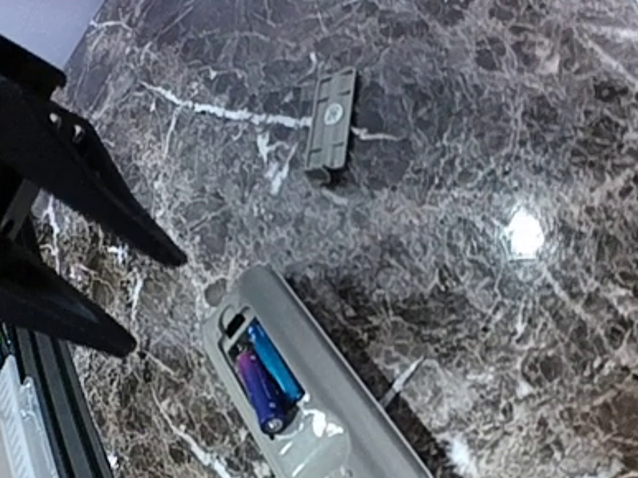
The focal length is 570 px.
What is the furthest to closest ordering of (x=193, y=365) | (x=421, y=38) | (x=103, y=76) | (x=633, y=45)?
1. (x=103, y=76)
2. (x=193, y=365)
3. (x=421, y=38)
4. (x=633, y=45)

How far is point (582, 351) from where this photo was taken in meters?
0.161

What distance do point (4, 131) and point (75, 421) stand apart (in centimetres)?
25.7

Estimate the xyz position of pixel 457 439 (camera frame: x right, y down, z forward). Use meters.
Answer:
(0.047, 0.066, 0.178)

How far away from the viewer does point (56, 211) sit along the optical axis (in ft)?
1.561

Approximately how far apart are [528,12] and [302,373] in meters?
0.175

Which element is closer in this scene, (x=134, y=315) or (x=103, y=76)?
(x=134, y=315)

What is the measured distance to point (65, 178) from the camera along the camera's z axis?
0.519ft

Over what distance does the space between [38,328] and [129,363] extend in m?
0.164

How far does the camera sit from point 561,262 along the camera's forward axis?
0.578ft

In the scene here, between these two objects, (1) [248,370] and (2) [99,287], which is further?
(2) [99,287]

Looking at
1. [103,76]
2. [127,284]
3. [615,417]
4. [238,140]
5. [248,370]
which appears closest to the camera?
[615,417]

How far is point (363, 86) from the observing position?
26.6 centimetres

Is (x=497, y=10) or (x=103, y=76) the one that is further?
(x=103, y=76)

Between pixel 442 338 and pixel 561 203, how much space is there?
0.208 ft

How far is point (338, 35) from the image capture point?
0.956 feet

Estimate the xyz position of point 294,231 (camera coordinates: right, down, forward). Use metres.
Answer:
(-0.011, -0.003, 0.263)

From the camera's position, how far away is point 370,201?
239 millimetres

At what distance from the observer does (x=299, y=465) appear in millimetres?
189

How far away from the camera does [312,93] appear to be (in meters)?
0.289

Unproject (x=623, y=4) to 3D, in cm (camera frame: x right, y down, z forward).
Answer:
(11.9, -9.4, 18.8)

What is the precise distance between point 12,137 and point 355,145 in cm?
15.1

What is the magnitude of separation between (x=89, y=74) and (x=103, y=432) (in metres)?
0.389
